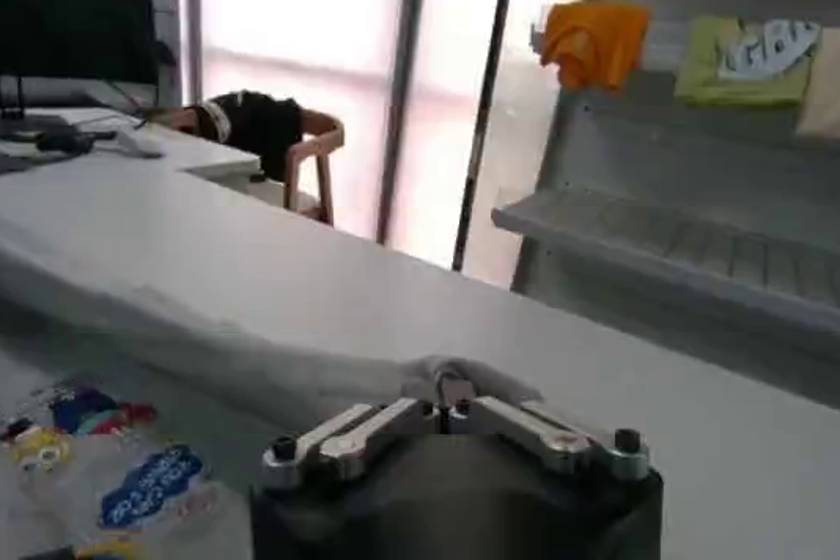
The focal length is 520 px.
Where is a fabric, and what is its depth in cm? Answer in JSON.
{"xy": [746, 66], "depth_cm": 84.3}
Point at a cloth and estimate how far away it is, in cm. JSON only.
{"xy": [596, 30], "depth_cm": 93.9}
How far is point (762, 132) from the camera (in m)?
1.17
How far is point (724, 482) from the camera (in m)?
0.35
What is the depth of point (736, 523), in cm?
32.0
